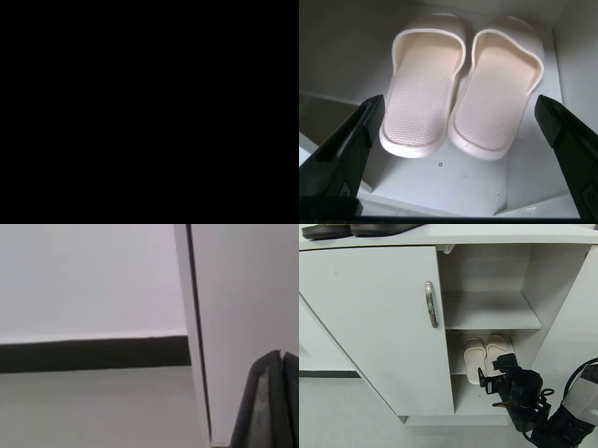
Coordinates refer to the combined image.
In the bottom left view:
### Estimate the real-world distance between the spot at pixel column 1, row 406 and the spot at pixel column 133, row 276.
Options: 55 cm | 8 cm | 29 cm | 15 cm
29 cm

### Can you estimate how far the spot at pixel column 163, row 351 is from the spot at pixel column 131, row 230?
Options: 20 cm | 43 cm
20 cm

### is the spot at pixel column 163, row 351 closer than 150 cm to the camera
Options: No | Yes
Yes

